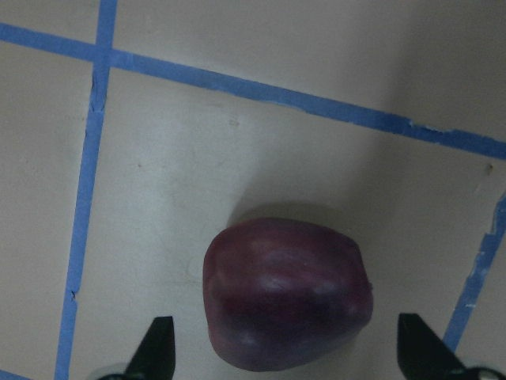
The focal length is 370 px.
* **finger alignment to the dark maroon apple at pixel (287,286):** right 0.3 centimeters; up 1.2 centimeters
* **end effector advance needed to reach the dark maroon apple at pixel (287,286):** 1.2 centimeters
